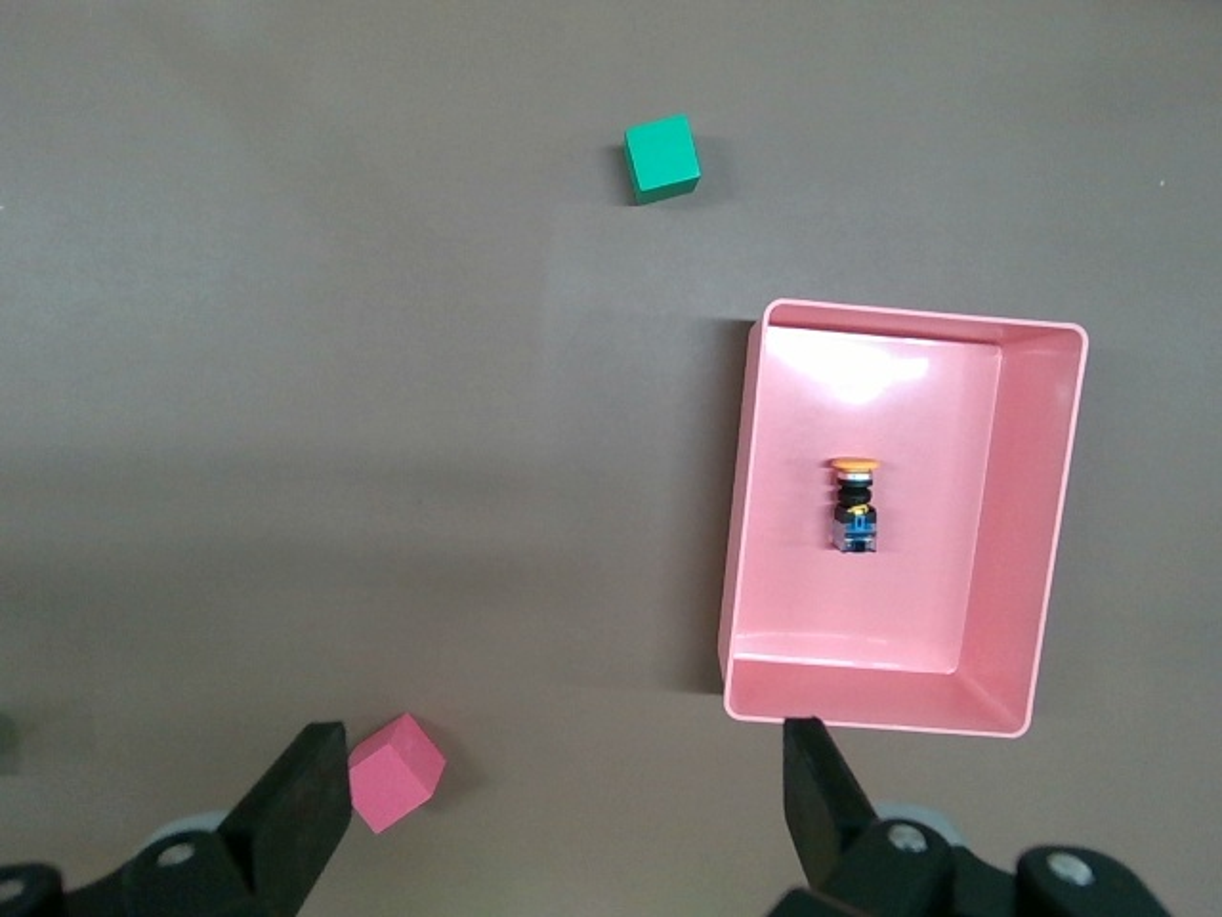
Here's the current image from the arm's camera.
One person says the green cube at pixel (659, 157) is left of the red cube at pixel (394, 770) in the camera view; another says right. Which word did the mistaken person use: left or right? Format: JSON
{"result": "left"}
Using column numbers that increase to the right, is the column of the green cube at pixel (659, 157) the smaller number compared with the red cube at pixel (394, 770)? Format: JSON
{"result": "no"}
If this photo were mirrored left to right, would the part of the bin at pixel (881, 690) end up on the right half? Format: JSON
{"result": "no"}
